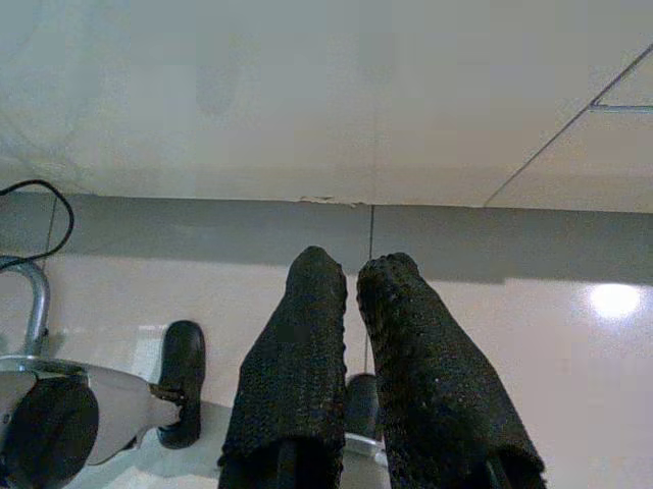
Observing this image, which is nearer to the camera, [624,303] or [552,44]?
[552,44]

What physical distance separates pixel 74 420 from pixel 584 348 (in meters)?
0.663

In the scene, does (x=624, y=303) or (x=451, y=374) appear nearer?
(x=451, y=374)

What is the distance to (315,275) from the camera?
84 millimetres

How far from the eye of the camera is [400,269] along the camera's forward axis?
0.089 m

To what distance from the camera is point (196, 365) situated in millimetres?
627

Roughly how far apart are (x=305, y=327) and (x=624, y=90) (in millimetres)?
345

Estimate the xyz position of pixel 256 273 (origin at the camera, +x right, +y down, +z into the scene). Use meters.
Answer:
(-0.114, 0.059, 0.687)

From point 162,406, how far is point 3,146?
373mm

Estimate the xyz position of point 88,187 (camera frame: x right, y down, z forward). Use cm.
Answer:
(-38.0, -8.1, 65.7)

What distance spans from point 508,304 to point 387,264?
624 mm

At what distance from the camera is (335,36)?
0.835 feet

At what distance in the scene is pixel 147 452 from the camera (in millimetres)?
640

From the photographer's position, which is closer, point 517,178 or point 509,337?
point 517,178

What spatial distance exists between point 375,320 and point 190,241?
670 mm

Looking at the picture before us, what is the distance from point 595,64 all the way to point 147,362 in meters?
0.697

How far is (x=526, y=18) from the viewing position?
0.232m

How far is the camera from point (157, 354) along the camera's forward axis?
67.3 cm

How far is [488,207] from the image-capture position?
0.671 metres

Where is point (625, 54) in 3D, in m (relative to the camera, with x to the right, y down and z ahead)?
(0.192, -0.117, 0.259)

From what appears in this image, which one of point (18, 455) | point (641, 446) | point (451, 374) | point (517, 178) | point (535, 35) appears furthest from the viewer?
point (641, 446)

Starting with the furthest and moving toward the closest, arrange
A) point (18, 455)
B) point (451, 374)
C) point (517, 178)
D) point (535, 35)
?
point (517, 178)
point (18, 455)
point (535, 35)
point (451, 374)

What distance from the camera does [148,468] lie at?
63.2 centimetres
